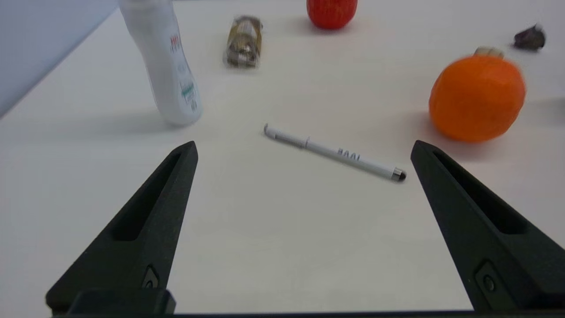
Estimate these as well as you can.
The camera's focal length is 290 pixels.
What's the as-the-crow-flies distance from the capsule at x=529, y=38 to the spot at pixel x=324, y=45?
around 276 millimetres
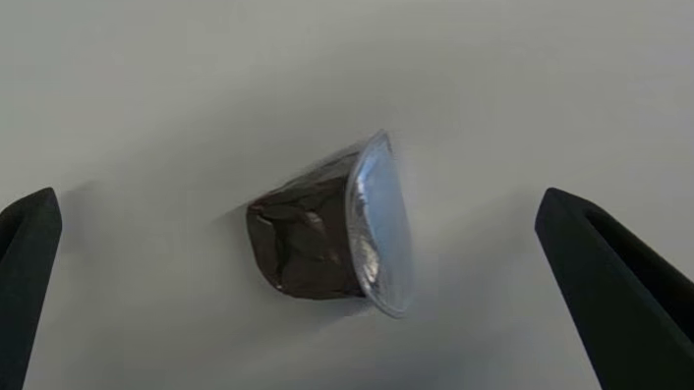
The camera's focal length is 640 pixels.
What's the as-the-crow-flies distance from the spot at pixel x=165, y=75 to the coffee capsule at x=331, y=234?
around 51 millimetres
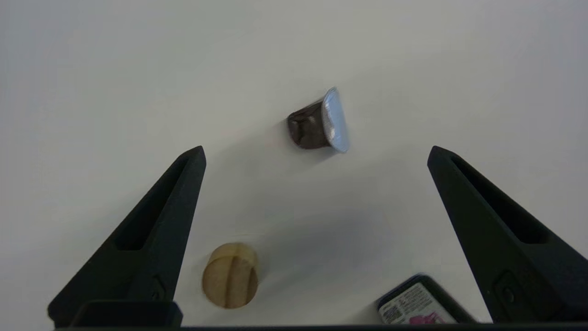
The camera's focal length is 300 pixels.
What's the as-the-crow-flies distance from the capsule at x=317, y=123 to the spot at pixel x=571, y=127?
around 164 millimetres
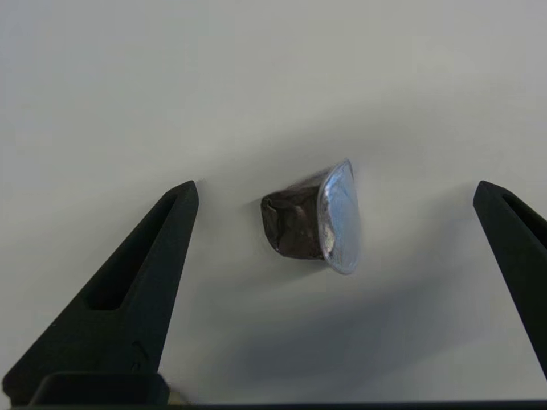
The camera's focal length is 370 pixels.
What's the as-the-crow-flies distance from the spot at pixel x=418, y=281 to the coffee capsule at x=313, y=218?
around 53 millimetres
